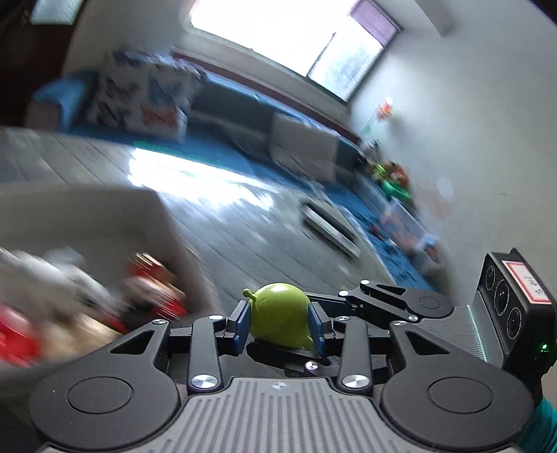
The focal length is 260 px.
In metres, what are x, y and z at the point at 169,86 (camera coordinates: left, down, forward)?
(0.635, -0.895, 1.165)

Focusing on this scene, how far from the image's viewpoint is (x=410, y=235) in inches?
68.14

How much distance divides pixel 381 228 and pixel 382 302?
1.829 meters

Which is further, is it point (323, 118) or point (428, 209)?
point (323, 118)

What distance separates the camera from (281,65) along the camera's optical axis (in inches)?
84.48

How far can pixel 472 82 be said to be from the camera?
1.441 metres

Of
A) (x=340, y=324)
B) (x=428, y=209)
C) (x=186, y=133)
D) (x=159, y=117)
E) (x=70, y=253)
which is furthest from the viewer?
(x=428, y=209)

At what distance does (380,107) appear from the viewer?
2.177 metres

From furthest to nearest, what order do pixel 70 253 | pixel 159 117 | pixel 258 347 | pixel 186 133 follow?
pixel 186 133 → pixel 159 117 → pixel 70 253 → pixel 258 347

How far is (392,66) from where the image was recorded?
214.0 centimetres

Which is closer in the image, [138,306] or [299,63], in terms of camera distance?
[138,306]

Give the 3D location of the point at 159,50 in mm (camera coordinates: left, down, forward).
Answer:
(824, -1319, 1236)

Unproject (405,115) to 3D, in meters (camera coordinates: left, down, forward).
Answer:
(-1.194, -1.248, 2.054)

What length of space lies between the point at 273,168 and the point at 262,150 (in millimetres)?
252

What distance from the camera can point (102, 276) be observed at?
23.1cm

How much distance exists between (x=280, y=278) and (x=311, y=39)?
2764 millimetres

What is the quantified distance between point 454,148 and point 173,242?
2.228 meters

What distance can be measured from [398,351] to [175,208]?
1.258ft

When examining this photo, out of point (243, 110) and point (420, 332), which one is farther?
point (243, 110)

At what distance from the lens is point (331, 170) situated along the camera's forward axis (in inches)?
79.72

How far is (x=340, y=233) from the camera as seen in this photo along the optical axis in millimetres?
603

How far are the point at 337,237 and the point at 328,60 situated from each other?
2.655m

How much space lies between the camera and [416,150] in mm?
1975
